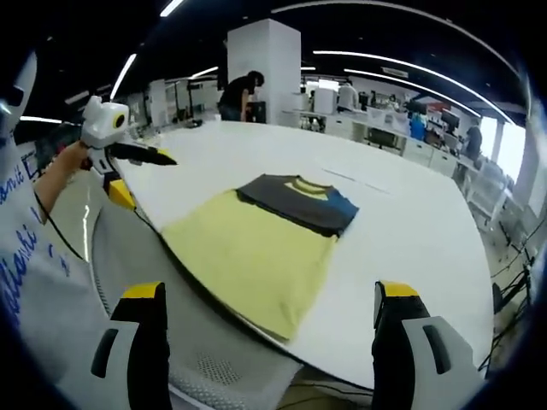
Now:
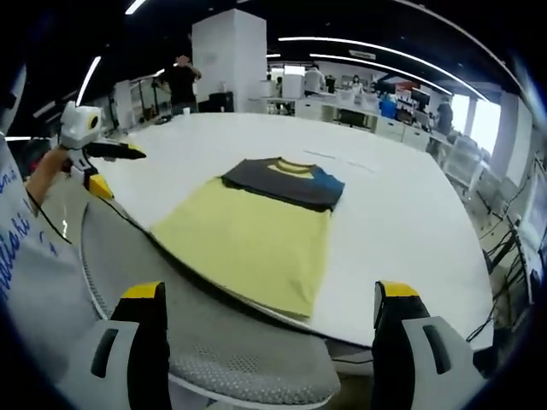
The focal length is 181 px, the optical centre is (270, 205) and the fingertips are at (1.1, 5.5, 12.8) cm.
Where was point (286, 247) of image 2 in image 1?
[285, 268]
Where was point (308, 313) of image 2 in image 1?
[289, 335]
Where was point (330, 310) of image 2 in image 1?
[313, 337]
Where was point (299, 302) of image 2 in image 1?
[283, 324]
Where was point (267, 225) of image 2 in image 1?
[270, 244]
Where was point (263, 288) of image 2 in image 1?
[253, 304]
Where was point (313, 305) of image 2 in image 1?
[297, 329]
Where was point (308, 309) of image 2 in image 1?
[291, 332]
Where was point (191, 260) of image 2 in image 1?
[194, 267]
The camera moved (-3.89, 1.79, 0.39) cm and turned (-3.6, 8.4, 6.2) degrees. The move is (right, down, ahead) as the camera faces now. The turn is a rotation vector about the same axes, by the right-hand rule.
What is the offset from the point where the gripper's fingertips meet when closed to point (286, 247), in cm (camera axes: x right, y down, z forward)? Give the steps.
In image 1: (285, 268)
Lens distortion: small
With the camera's turn undone = (285, 268) rotated by (3.6, -8.4, -6.2) degrees = (264, 255)
Parallax in x = 264 - 286 = -22 px
Pixels from centre = 264 - 270 = -6 px
Depth = (focal length * move right - pixels from centre * move ahead) / parallax = (181 * (-3.89) - (-6) * 0.39) / (-22) = (-704.09 - (-2.34)) / (-22) = -701.75 / (-22) = 31.9 cm
Right of the camera: about 3.0 cm
Down from the camera: about 7.5 cm
Offset = (right, down, depth) - fingertips = (3.0, 7.5, 31.9) - (1.1, 5.5, 12.8) = (1.9, 2.0, 19.1) cm
Would closing now pinch that exact spot? no
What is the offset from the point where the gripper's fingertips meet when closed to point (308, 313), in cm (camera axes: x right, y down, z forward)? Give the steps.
In image 1: (289, 335)
Lens distortion: noticeable, but triangulation still works here
With the camera's turn undone = (289, 335) rotated by (3.6, -8.4, -6.2) degrees = (275, 316)
Parallax in x = 275 - 308 = -33 px
Pixels from centre = 275 - 270 = 5 px
Depth = (focal length * move right - pixels from centre * move ahead) / parallax = (181 * (-3.89) - 5 * 0.39) / (-33) = (-704.09 - 1.95) / (-33) = -706.04 / (-33) = 21.4 cm
Right of the camera: about 5.2 cm
Down from the camera: about 14.8 cm
Offset = (right, down, depth) - fingertips = (5.2, 14.8, 21.4) - (1.1, 5.5, 12.8) = (4.1, 9.3, 8.6) cm
Would closing now pinch that exact spot? no
